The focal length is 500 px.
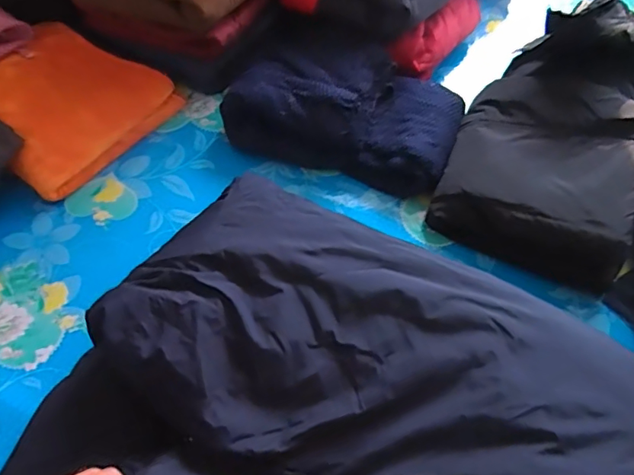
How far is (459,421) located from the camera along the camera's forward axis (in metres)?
0.530

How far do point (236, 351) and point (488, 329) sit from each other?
283 mm

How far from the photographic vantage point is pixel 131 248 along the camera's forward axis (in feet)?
2.503

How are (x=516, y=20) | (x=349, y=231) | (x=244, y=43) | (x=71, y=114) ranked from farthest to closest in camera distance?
(x=516, y=20) > (x=244, y=43) > (x=71, y=114) > (x=349, y=231)

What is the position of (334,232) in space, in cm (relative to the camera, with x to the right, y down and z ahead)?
(2.1, -0.6, 61.6)

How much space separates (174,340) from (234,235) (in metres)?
0.146

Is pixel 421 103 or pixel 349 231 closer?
pixel 349 231

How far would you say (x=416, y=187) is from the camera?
2.686 ft

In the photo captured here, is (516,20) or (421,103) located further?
(516,20)

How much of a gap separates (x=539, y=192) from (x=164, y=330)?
1.772 feet

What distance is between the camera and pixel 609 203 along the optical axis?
696 millimetres

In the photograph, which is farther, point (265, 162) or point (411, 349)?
point (265, 162)

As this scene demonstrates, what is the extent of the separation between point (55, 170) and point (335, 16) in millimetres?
540

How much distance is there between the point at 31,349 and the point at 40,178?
0.261m

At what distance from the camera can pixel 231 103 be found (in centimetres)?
84.6

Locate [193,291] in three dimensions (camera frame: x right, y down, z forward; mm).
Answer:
(-139, 60, 565)

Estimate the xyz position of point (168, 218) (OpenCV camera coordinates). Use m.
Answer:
(-0.237, -0.031, 0.801)

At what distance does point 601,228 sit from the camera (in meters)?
0.688

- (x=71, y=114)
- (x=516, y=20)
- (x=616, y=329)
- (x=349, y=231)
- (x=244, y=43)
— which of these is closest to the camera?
(x=349, y=231)

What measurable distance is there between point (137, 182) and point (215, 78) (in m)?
0.241

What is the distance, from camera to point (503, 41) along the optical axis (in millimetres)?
1134

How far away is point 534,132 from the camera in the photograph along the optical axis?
2.566 ft

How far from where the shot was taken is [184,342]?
20.97 inches
